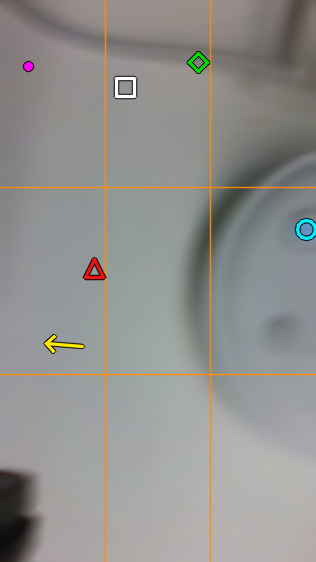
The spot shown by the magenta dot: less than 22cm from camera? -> No.
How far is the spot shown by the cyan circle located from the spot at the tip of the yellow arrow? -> 11.8cm.
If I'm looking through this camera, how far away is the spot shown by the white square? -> 27.7cm.
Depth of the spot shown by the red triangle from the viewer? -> 26.7cm.
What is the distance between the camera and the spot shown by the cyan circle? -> 24.6cm.
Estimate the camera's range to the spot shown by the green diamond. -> 28.2cm.
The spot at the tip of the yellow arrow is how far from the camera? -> 26.1cm.
